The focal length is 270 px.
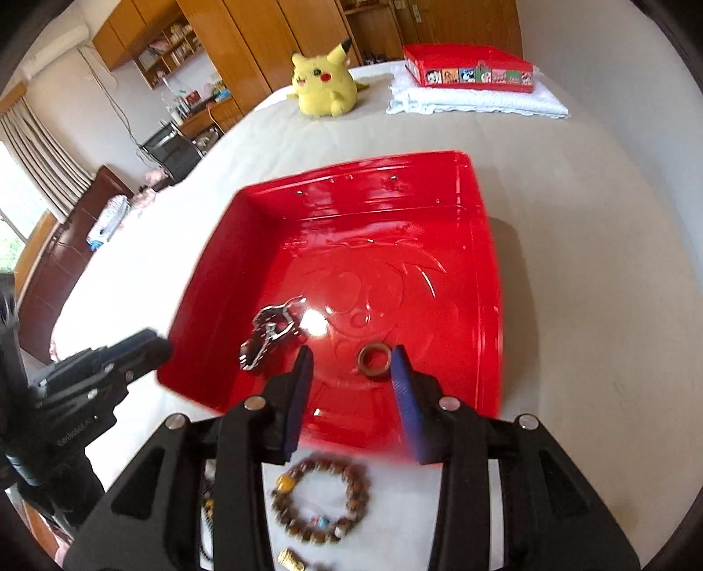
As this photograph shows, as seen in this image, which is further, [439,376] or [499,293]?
[439,376]

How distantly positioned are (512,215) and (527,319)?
0.373 feet

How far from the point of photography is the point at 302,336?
0.232 metres

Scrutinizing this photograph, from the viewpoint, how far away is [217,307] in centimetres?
25.2

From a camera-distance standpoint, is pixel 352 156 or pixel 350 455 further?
pixel 352 156

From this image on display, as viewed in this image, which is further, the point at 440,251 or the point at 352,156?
the point at 352,156

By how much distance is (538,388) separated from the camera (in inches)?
5.89

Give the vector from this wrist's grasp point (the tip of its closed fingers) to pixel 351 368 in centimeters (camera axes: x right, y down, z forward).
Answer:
(-0.2, 2.6, 7.5)

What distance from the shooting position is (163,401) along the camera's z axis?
0.789ft

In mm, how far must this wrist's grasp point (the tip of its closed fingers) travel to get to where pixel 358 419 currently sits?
80

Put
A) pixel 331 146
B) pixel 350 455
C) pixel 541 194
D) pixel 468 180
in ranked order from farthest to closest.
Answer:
pixel 331 146 > pixel 541 194 > pixel 468 180 > pixel 350 455

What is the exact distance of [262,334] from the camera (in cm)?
22.5

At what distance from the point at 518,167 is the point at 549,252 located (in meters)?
0.136

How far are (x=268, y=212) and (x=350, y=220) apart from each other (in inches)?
4.04

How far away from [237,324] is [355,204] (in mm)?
177

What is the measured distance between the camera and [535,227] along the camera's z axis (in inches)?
8.50

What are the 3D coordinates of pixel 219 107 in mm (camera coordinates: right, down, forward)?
(-1166, -1587, 1768)

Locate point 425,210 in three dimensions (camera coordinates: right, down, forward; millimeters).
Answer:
(75, -79, 261)

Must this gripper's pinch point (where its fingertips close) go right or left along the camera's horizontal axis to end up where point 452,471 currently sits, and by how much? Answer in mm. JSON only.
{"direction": "right", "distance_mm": 22}

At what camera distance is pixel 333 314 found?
23.4 centimetres

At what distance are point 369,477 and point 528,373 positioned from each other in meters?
0.136

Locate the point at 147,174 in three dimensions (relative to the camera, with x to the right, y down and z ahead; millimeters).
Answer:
(-2097, -1167, 1980)

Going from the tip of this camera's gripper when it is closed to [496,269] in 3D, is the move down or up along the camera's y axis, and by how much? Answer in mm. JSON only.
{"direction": "up", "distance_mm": 47}

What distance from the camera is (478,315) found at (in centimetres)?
19.2

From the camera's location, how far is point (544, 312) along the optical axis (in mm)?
175

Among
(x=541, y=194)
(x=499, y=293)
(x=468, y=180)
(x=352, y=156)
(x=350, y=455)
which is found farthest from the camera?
(x=352, y=156)

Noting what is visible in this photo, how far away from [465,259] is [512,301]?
56 mm
